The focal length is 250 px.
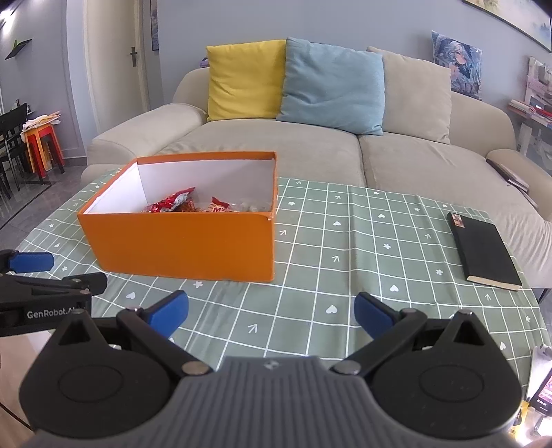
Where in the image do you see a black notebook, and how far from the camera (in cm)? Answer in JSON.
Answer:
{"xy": [483, 249], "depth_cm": 37.9}

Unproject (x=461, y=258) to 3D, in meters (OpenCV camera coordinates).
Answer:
(0.345, 0.047, 0.378)

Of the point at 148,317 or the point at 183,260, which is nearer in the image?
the point at 148,317

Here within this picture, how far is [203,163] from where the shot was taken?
468 millimetres

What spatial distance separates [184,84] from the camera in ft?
3.916

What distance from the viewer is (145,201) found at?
512 millimetres

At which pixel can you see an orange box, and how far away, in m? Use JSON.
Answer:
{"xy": [182, 244], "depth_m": 0.318}

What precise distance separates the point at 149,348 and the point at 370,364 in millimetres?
61

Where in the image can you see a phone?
(543,396)

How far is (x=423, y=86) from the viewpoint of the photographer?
85.3 cm

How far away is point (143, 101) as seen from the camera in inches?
96.87

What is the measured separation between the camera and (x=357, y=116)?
88.4 cm

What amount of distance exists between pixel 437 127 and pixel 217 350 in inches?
45.61

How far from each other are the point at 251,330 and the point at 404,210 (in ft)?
1.345

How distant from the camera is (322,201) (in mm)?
527

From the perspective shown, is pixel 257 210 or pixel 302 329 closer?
pixel 302 329

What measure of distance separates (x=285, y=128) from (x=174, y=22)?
3.749 ft

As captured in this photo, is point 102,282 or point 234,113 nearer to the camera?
point 102,282

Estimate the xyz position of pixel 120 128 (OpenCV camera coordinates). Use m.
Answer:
(-0.607, -0.419, 0.851)

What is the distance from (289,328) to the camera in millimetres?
298
